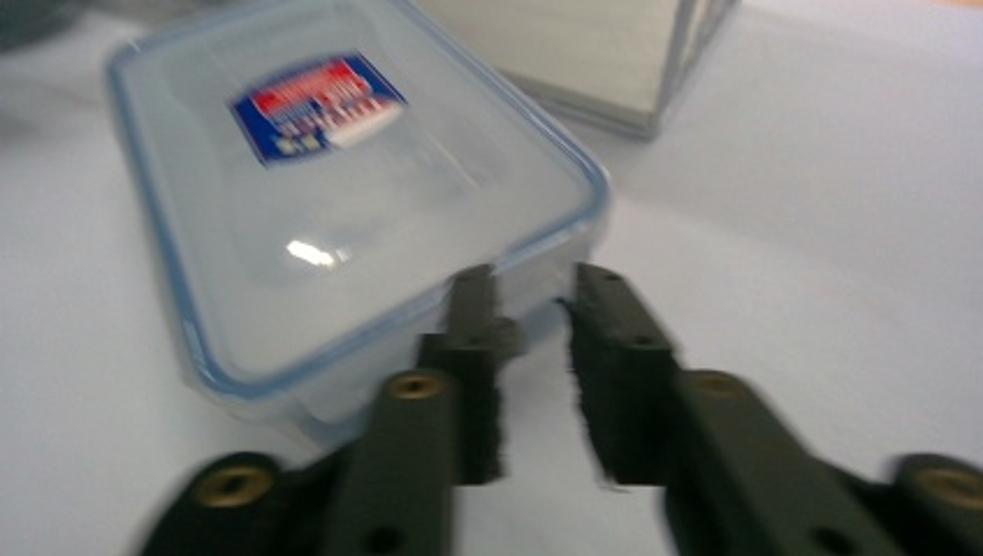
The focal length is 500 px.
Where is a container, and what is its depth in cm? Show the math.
Position in the image: (353, 167)
Edge pixels: (162, 261), (575, 146)
Span in the image = sqrt((575 - 162)^2 + (261 - 146)^2) = 429 px
Real span: about 12.8 cm
Distance = focal length * real span / span in the image = 500 * 12.8 / 429 = 14.9 cm
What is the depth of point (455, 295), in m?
0.095
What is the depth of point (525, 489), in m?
0.163
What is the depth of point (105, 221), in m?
0.246
